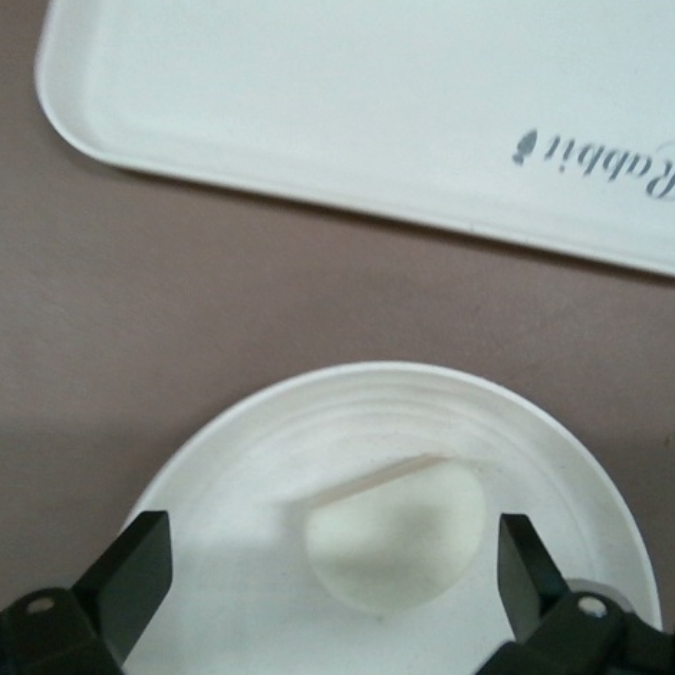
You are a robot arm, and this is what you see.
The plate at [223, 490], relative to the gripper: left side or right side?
Left.
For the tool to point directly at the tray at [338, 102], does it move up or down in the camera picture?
Up.
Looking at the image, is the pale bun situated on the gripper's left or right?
Right.
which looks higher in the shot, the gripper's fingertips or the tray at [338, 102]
The tray at [338, 102].
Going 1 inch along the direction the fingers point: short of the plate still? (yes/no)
Yes.
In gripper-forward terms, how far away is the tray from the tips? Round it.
3 inches.
